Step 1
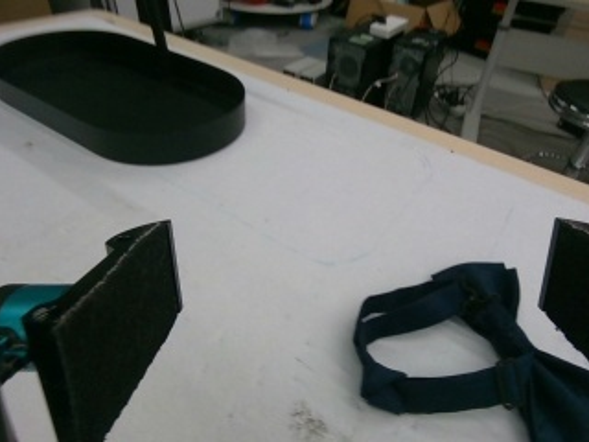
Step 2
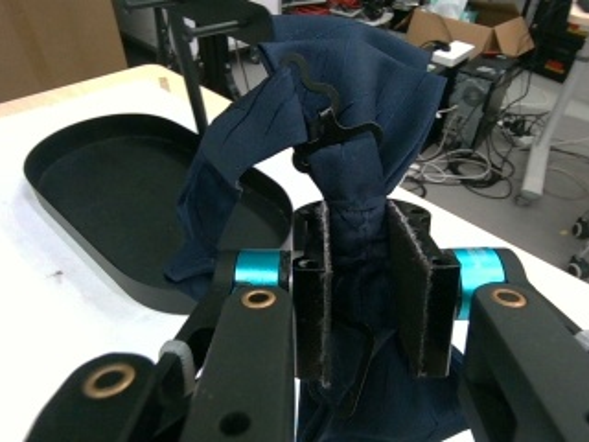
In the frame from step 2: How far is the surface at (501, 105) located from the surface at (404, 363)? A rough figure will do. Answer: Just about 1897 millimeters.
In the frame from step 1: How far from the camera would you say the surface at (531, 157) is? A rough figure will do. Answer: I'd say 1664 millimeters.
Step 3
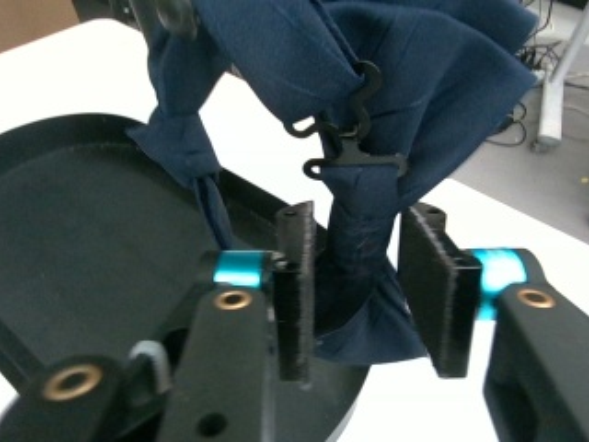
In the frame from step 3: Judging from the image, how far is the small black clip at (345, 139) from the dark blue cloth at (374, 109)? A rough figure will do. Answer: Looks like 9 millimeters.
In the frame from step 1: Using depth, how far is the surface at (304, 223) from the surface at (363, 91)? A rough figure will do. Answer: roughly 1478 millimeters
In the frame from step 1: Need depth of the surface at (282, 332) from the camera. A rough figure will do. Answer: 223 millimeters from the camera.
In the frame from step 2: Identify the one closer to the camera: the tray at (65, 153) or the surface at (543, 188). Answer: Pretty sure it's the tray at (65, 153).
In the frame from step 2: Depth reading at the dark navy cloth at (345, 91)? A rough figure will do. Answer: I'd say 109 millimeters.
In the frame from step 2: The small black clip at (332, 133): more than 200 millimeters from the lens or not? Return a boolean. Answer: false
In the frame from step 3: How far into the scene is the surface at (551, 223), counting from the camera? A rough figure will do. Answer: Looks like 1126 millimeters.
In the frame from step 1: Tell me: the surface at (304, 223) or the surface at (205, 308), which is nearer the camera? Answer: Closer: the surface at (205, 308)
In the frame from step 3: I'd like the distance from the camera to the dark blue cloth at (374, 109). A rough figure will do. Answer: I'd say 89 millimeters.
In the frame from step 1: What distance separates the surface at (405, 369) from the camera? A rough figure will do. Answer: The depth is 208 millimeters.
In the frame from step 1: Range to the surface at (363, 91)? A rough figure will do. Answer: The camera is 1639 millimeters from the surface at (363, 91).
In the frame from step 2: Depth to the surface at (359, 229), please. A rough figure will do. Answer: Around 101 millimeters.
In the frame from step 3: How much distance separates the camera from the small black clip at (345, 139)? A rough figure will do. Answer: The depth is 92 millimeters.
